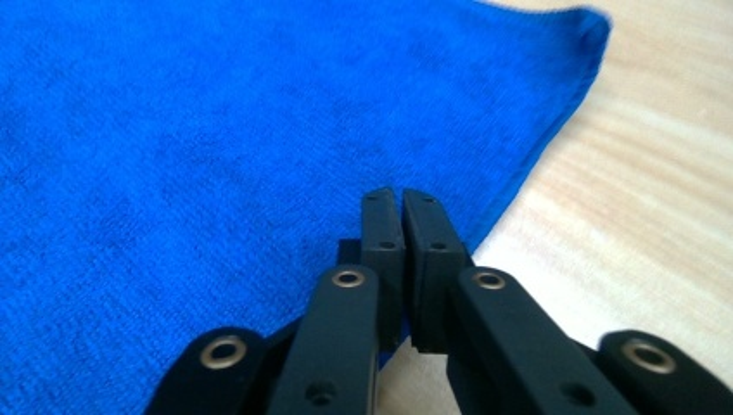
the point at (135, 244) or the point at (222, 85) in front: The point at (135, 244)
depth reading for the point at (92, 319): 102 mm
sensor-to-point at (630, 166) distance: 135 mm
the point at (54, 40) z-depth: 184 mm
less depth (the point at (389, 255) vs the point at (706, 21)): The point at (389, 255)
the point at (706, 21) distance from the point at (54, 40): 313 mm
3D dist the point at (389, 255) to the point at (92, 319): 86 mm
